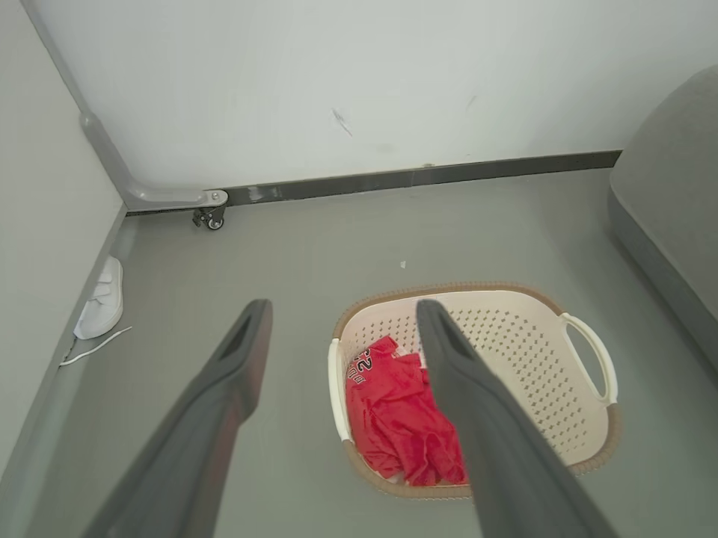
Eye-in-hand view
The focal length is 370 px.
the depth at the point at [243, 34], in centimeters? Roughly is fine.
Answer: About 56 cm.
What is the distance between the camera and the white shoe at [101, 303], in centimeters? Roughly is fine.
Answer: About 60 cm.
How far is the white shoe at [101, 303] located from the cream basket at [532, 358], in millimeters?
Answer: About 675 mm.
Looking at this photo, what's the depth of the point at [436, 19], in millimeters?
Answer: About 578 mm.
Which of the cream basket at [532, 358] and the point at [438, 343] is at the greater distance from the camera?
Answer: The cream basket at [532, 358].
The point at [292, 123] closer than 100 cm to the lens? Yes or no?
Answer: Yes.
